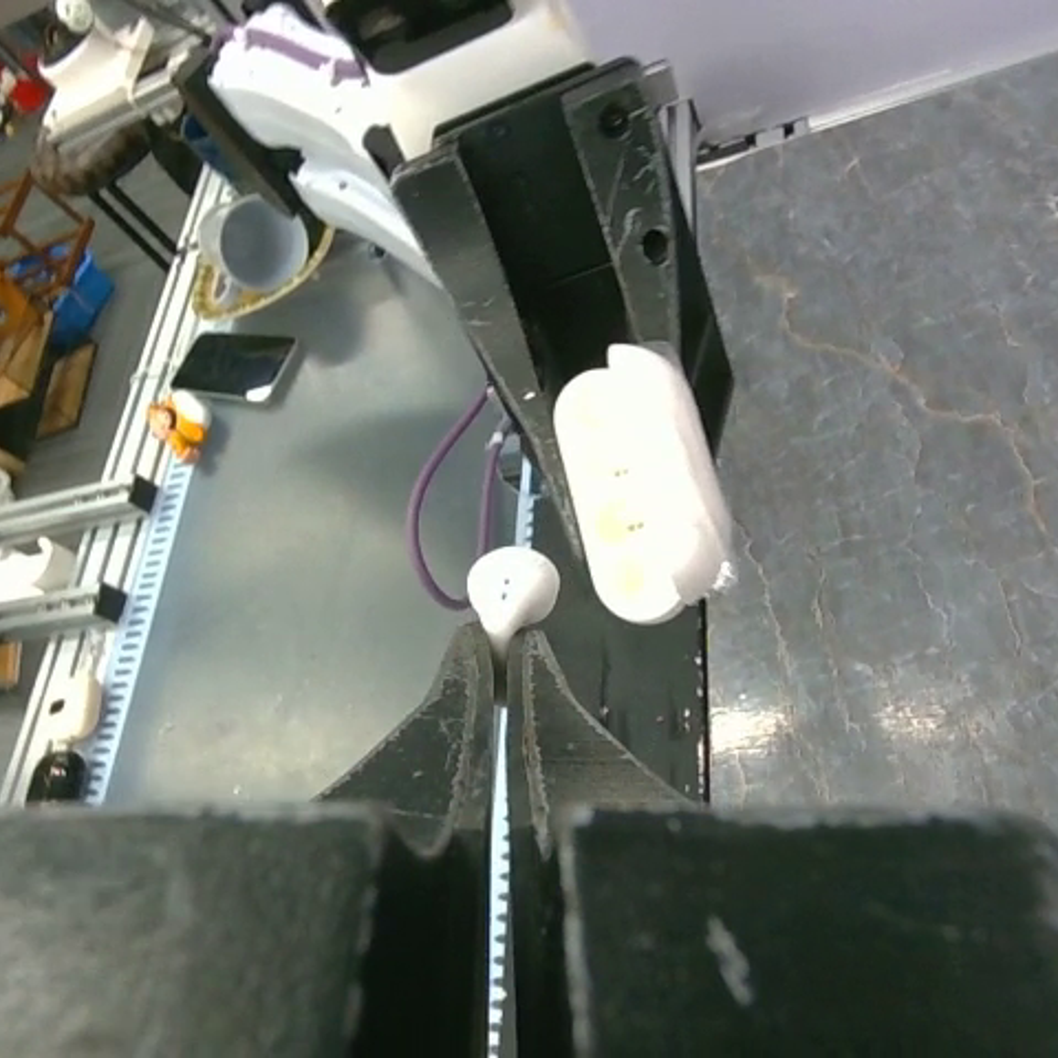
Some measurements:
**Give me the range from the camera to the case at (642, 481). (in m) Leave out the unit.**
0.210

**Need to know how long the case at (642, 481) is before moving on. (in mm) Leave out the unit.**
69

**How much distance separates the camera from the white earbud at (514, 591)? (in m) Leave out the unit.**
0.146

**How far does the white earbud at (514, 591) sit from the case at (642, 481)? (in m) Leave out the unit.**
0.075

